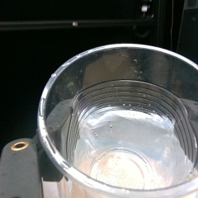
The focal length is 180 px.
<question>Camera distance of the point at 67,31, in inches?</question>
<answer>37.1</answer>
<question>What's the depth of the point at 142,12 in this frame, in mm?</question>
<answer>1175</answer>
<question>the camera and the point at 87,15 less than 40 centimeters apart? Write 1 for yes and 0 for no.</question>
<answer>0</answer>
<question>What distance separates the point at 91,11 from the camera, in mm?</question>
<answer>990</answer>
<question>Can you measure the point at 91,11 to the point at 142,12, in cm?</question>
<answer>38.7</answer>
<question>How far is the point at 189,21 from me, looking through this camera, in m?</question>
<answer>1.456</answer>
